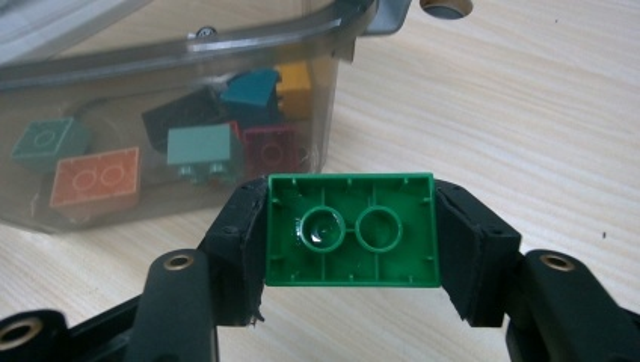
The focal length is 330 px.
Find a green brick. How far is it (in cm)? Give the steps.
Position in the image: (352, 230)
Endpoints: (350, 174), (350, 285)
Apparent span = 285 − 174 = 111 px
Real span ≈ 2.9 cm
Depth = focal length × real span / apparent span = 330 × 2.9 / 111 = 8.6 cm
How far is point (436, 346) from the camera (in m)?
0.169
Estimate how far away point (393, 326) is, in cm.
17.5
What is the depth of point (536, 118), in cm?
24.0
